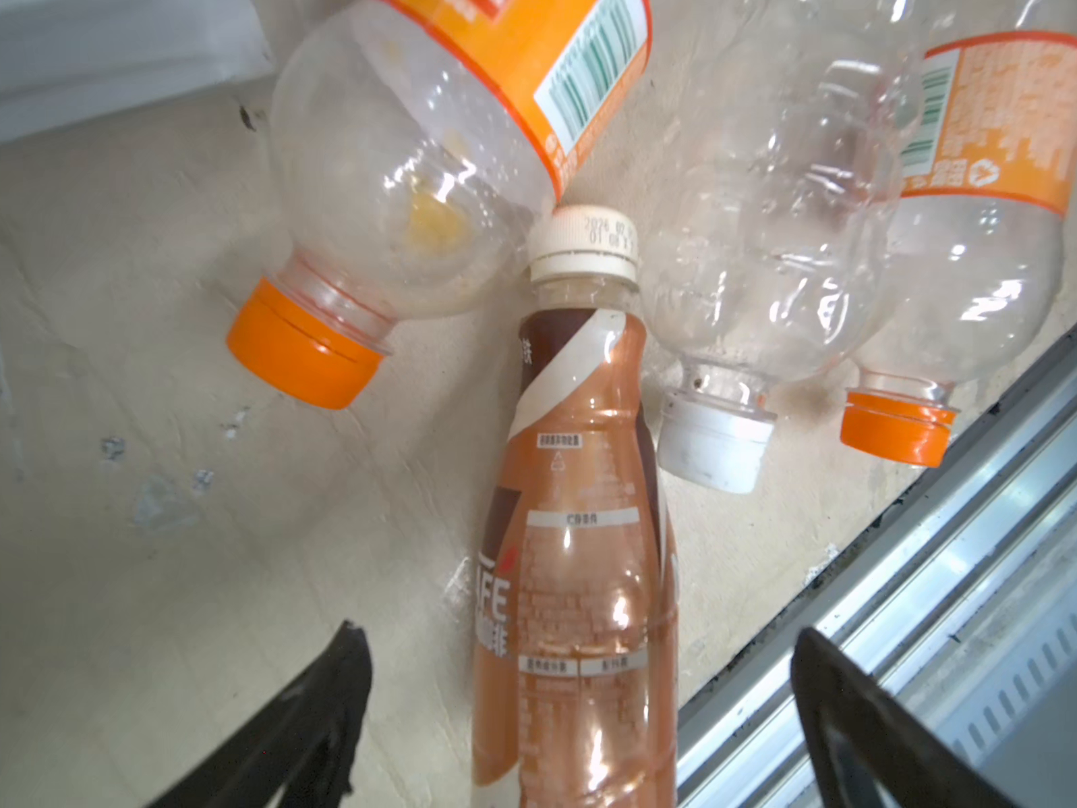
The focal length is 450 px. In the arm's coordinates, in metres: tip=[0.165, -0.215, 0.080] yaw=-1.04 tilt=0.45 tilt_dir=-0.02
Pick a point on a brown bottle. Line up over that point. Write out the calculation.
Brown bottle: pixel (574, 558)
Going straight down, the gripper lands at: (574, 617)
Offset right in the picture ≈ 0.001 m
Offset up in the picture ≈ 0.011 m
Picture right, in the arm's axes = (cos(yaw), sin(yaw)) = (cos(-1.04), sin(-1.04)) = (0.506, -0.862)
Picture up, in the arm's axes = (-sin(yaw), cos(yaw)) = (0.862, 0.506)
Move = offset right * picture right + offset up * picture up = 0.001 * (0.506, -0.862) + 0.011 * (0.862, 0.506) = (0.010, 0.005) m
Goal = tip + move = (0.165, -0.215) + (0.010, 0.005) = (0.175, -0.210) m
Distance to move = sqrt(0.010^2 + 0.005^2) = 0.011 m
Lined up already (within 0.02 m)? 0.011 < 0.02, so yes
